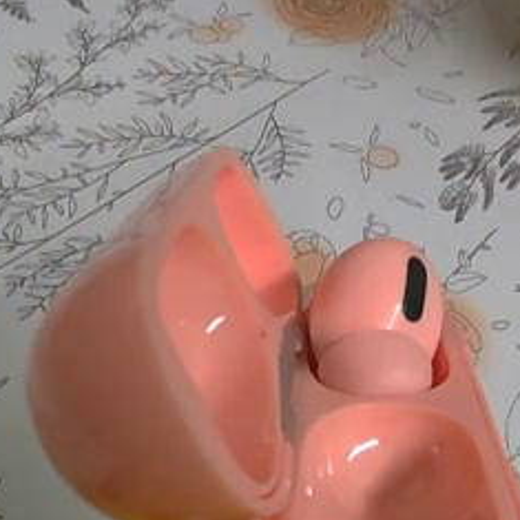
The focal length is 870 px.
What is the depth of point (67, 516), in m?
0.180
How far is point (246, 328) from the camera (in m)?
0.078
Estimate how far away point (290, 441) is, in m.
0.073
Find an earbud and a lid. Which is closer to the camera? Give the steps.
Earbud: pixel (377, 302), depth ≈ 9.0 cm
Lid: pixel (156, 352), depth ≈ 6.0 cm
Depths: 6.0 < 9.0
Closer: lid
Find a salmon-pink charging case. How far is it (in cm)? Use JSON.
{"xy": [383, 507], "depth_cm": 7.3}
